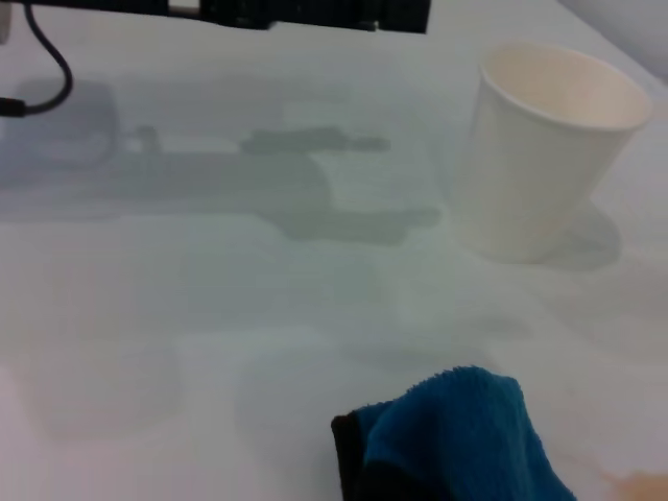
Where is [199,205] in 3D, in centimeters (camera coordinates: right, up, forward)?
(-6.6, 2.2, 29.8)

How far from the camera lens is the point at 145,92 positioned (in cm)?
35.9

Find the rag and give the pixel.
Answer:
(460, 437)

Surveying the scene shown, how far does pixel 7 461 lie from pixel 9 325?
55 millimetres

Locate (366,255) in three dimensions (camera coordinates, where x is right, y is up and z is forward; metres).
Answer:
(0.012, -0.001, 0.292)

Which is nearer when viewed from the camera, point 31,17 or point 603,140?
point 603,140

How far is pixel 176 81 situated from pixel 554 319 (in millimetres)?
248

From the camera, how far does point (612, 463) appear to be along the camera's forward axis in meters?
0.24

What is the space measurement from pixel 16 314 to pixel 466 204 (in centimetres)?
19.6

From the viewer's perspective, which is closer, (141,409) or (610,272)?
(141,409)

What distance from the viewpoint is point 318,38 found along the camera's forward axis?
1.454 ft

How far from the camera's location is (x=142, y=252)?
270 millimetres

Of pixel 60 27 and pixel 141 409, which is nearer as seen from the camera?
pixel 141 409

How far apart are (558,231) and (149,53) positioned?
0.865 feet

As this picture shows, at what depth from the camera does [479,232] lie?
30.1 centimetres

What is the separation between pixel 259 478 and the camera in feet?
0.68

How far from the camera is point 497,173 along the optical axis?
274mm

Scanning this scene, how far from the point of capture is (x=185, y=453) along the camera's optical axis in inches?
8.27
